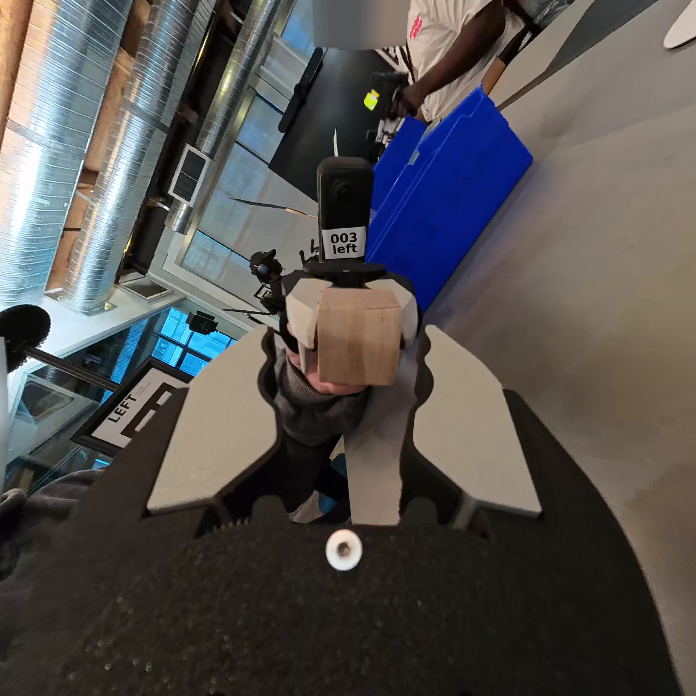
distance from camera to the cube at <357, 339>? Roughly is fine.
=> 14 centimeters
For this image, determine the depth of pixel <563, 67>. Roughly is fine.
=> 40 centimeters
How far does the cube at <357, 339> sit from the white shirt at <434, 45>? Roughly is fine.
=> 137 centimeters
Estimate the camera's range to the white shirt at <434, 45>. Roughly is fine.
=> 100 centimeters
How distant is pixel <426, 121> from pixel <19, 285>? Roughly is fine.
=> 339 centimeters
Which object lies further away from the lens, pixel <426, 121> or pixel <71, 170>?
=> pixel <71, 170>
From the camera, how far is pixel <19, 285>? Roughly is fine.
=> 248 centimeters
